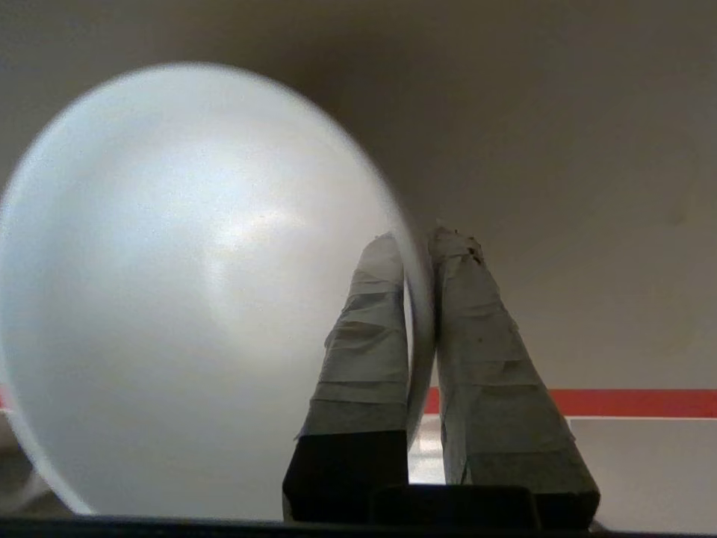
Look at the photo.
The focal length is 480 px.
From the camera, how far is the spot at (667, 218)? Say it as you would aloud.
Eighteen centimetres.

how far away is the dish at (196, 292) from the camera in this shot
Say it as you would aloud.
Seventeen centimetres.

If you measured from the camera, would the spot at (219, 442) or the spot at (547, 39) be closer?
The spot at (219, 442).

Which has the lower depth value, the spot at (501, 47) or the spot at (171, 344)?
The spot at (171, 344).

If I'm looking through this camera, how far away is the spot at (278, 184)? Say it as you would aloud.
Sixteen centimetres.

